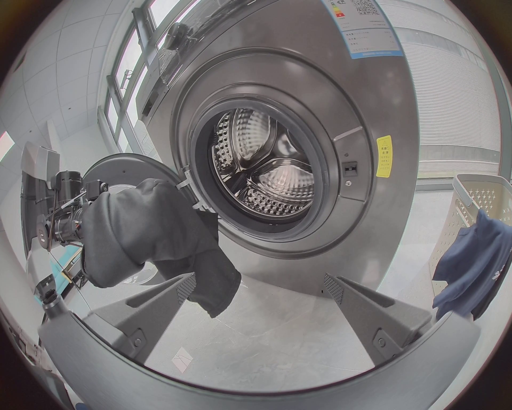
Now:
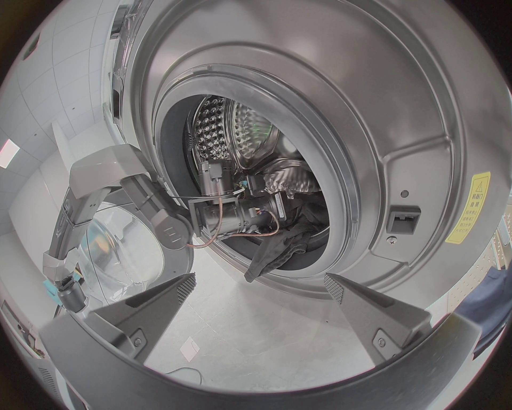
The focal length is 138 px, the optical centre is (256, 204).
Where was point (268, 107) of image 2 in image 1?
[284, 121]
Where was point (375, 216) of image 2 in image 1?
[336, 172]
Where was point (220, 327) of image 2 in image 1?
[223, 314]
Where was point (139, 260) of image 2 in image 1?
hidden
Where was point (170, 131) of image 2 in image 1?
[206, 129]
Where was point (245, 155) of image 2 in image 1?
[246, 157]
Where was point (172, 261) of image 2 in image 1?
hidden
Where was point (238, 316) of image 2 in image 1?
[240, 301]
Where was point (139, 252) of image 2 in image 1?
hidden
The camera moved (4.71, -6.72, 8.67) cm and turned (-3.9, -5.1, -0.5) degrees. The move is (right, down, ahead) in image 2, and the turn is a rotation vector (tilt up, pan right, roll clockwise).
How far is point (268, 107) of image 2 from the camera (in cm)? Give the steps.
Same point in image 1: (284, 121)
Lens distortion: too large to triangulate
Estimated depth ≈ 7.2 cm
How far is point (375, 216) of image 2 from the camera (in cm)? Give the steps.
Same point in image 1: (336, 172)
Lens distortion: too large to triangulate
Estimated depth ≈ 8.0 cm
